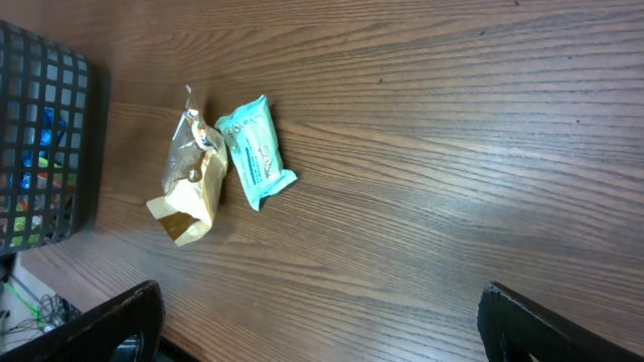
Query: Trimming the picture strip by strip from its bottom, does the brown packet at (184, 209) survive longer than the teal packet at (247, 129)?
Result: no
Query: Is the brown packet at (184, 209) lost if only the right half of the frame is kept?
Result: yes
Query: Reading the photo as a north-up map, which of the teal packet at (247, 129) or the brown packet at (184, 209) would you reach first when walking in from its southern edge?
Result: the brown packet
